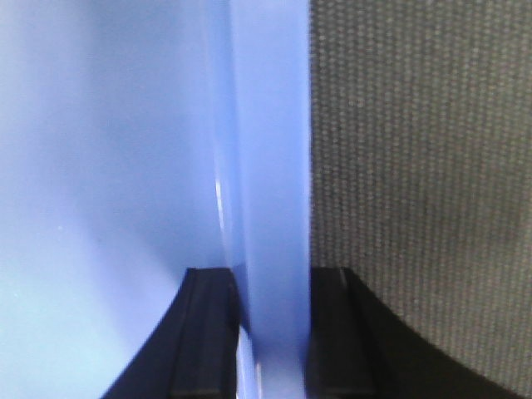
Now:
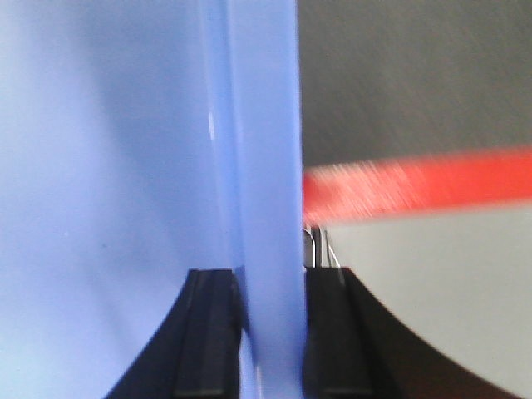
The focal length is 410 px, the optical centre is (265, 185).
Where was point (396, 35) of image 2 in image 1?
[391, 269]
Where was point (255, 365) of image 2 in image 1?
moved
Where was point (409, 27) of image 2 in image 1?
[414, 254]
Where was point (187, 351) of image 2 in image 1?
on the gripper
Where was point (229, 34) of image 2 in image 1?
moved
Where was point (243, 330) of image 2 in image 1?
moved
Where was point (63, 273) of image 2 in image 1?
out of view
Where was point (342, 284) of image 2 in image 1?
on the gripper
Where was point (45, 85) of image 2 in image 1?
out of view
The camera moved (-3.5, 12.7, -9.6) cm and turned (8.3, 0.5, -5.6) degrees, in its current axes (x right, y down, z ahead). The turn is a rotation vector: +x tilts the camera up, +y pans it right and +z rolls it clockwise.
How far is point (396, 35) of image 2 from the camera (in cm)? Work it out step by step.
In image 1: (391, 269)
Lens distortion: small
Without the rotation = (391, 269) rotated by (-8.3, -0.5, 5.6) degrees = (380, 345)
Disparity in y = 345 - 35 = 310 px
Pixels from centre = 345 - 185 = 160 px
Depth = (focal length * move down - pixels from centre * move ahead) / disparity = (410 * 12.7 - 160 * (-9.6)) / 310 = (5207 - (-1536)) / 310 = 6743 / 310 = 21.8 cm
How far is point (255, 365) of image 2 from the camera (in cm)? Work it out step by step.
In image 1: it moved, so can't triangulate
Depth: about 9.7 cm
